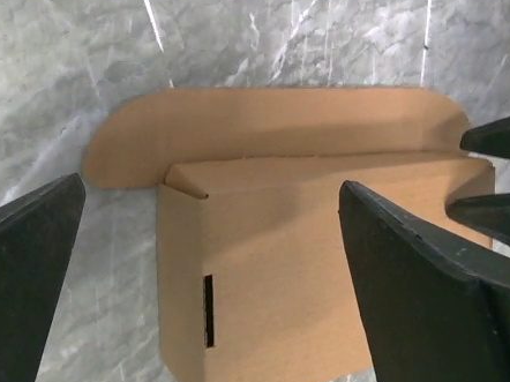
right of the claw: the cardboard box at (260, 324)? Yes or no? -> Yes.
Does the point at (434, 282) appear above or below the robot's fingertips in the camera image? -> Below.
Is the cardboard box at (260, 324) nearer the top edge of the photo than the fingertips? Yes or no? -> No.
